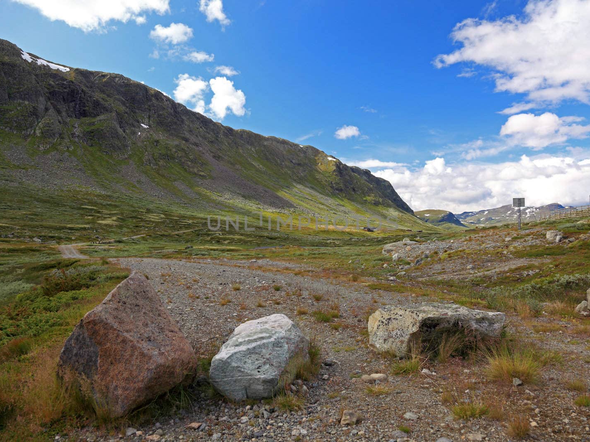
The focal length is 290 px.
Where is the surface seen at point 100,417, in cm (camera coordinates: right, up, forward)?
(-394, -401, 607)

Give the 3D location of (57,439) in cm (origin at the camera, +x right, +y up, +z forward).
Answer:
(-455, -421, 574)

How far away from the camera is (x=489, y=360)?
796 cm

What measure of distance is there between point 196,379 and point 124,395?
173 centimetres

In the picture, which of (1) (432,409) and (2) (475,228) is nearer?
(1) (432,409)

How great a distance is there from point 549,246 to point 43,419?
38.5 m

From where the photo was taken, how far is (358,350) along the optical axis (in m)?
9.96

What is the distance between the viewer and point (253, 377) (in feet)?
22.8

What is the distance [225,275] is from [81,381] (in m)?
21.0

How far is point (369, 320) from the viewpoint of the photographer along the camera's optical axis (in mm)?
10496

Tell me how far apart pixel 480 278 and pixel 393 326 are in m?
19.5

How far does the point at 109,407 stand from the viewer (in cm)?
619

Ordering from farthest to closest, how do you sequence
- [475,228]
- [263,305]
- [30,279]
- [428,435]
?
1. [475,228]
2. [30,279]
3. [263,305]
4. [428,435]

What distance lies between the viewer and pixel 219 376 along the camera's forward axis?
7.14 metres

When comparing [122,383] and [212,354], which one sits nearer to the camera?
[122,383]

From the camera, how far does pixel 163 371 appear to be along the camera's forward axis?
662 cm

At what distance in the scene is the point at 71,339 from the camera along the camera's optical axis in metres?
6.94

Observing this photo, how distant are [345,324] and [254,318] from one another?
4.29 meters

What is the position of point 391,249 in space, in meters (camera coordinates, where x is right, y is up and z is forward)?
(14.95, -4.42, 44.93)

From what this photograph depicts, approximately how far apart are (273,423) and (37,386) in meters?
5.38

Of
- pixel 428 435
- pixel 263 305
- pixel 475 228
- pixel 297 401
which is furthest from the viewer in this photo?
pixel 475 228

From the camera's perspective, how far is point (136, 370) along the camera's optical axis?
636cm

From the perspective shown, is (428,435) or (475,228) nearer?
(428,435)
